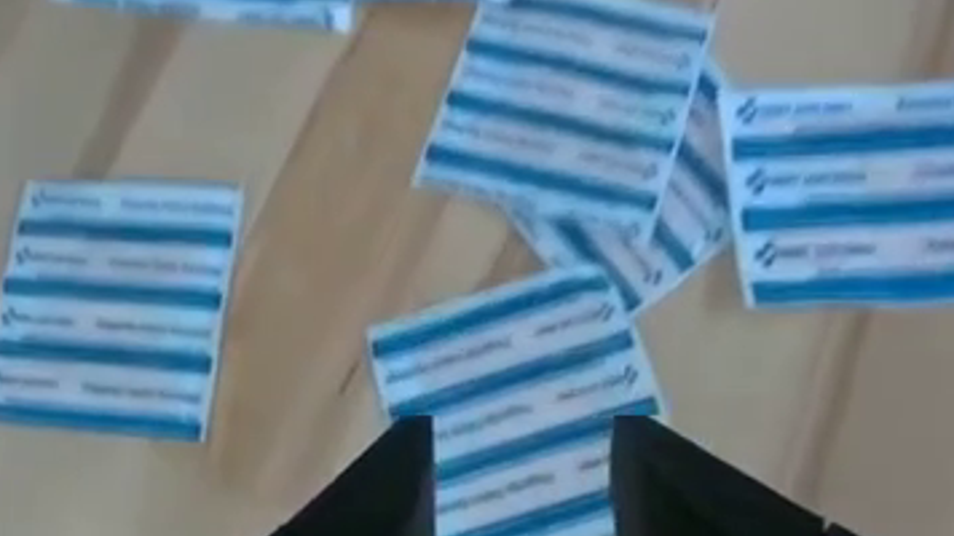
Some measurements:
Approaching the blue-striped packet @ <925, 194> to sweep it over to the striped packet @ <513, 363>: come at it from the right or left, in camera terms?
Right.
If the striped packet @ <513, 363> were pushed directly away from the blue-striped packet @ <925, 194>, would it move to the left or right in the image?
Left.
